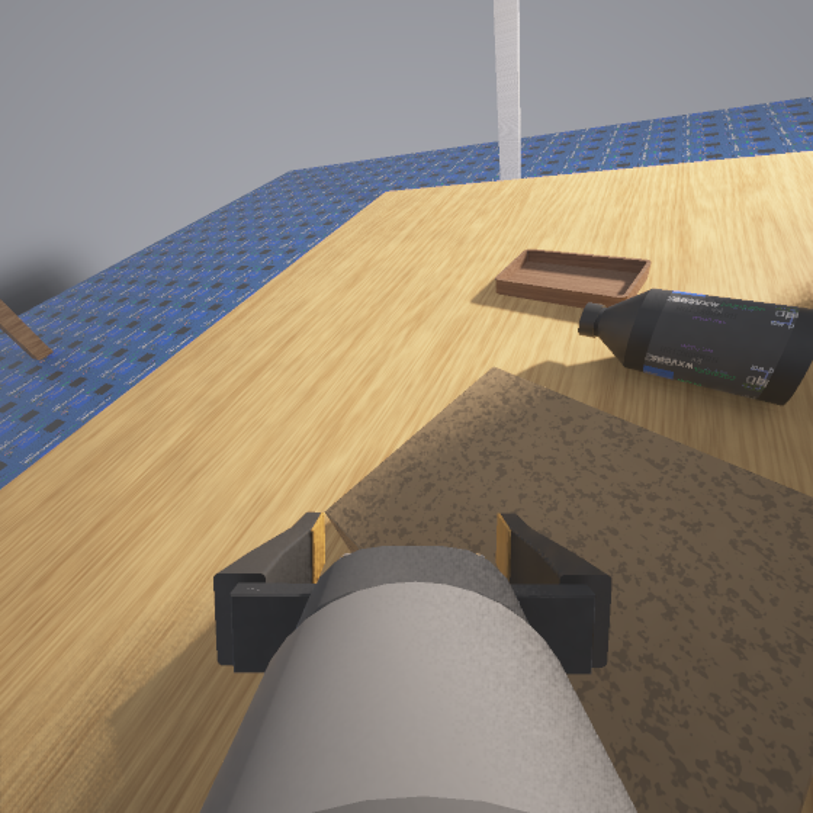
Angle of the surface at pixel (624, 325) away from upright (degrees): 28 degrees
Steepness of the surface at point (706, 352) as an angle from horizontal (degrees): 68 degrees
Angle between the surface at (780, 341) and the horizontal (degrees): 42 degrees
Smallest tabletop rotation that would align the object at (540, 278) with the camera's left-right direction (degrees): 39 degrees
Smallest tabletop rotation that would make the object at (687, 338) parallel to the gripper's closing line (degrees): 39 degrees
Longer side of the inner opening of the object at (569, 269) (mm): 145 mm
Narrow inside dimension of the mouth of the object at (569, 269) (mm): 80 mm
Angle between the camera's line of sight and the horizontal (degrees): 42 degrees
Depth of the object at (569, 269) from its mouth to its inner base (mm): 16 mm
